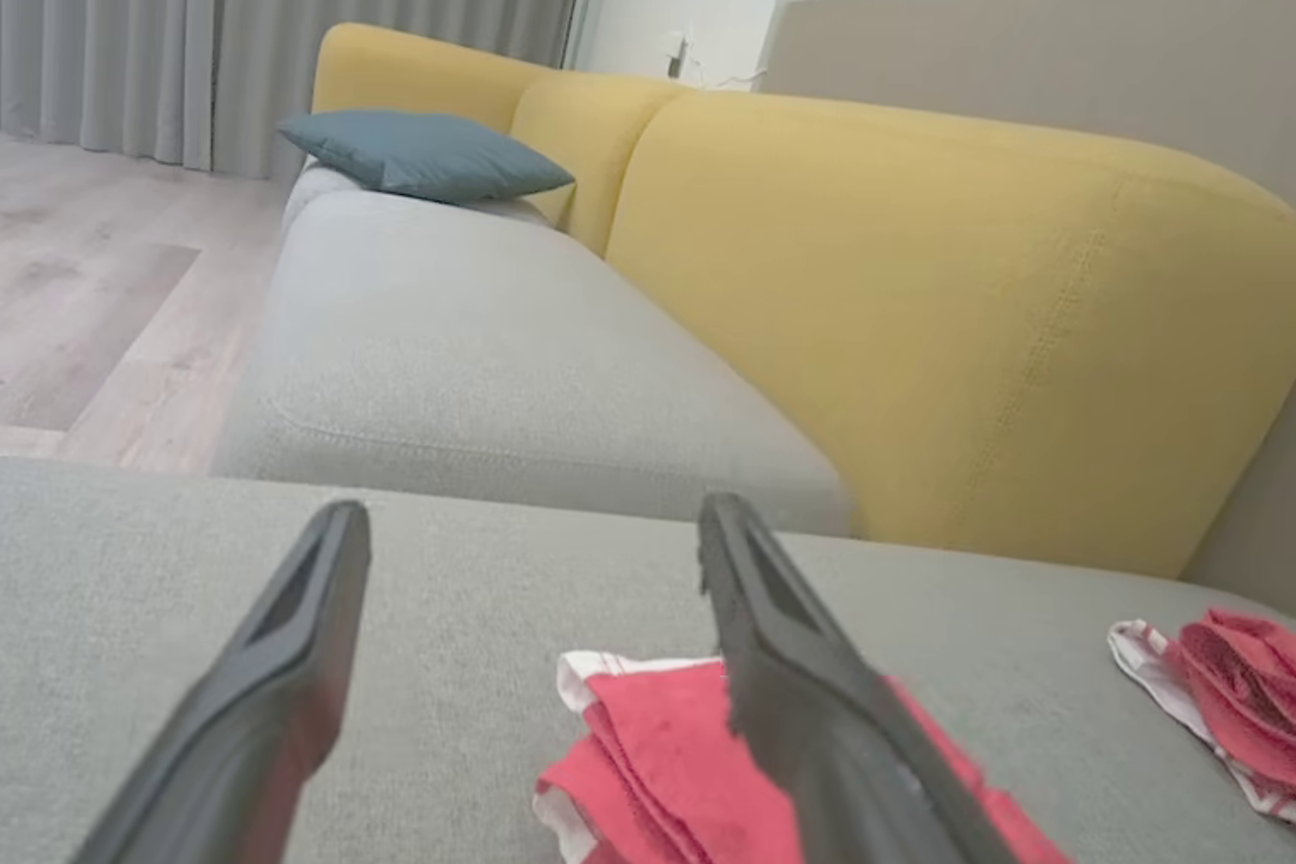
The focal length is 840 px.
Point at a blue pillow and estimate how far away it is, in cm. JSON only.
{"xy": [417, 155], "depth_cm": 166.0}
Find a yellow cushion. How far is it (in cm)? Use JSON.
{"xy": [1012, 300], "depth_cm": 68.7}
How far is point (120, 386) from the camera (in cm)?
140.0
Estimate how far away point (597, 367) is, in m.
0.808
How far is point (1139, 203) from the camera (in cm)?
64.3
